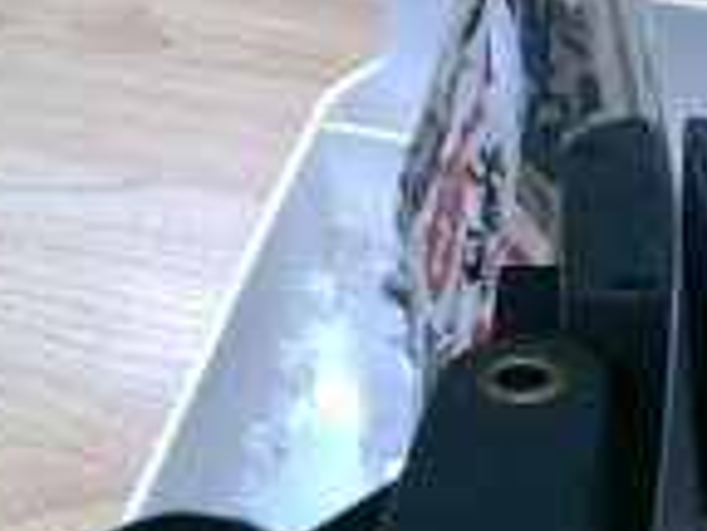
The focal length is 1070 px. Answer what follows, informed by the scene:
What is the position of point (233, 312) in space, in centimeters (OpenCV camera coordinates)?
(-3.0, 1.2, 29.3)

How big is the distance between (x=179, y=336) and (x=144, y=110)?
96 millimetres

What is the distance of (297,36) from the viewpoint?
16.14 inches

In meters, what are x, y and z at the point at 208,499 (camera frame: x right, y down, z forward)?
(-0.035, 0.060, 0.294)

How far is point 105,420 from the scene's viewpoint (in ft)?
1.116

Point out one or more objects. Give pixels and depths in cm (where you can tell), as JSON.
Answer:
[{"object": "bin", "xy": [272, 395], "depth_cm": 31.7}, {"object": "bag", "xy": [547, 2]}]

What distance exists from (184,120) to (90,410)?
0.360 ft

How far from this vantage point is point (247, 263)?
29.8cm

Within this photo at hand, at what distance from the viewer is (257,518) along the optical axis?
31.2 cm

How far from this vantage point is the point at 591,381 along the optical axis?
7.2 cm

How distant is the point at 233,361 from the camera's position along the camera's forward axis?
29.7cm

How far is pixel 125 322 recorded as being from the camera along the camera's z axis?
14.03 inches

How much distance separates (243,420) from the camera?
0.999ft
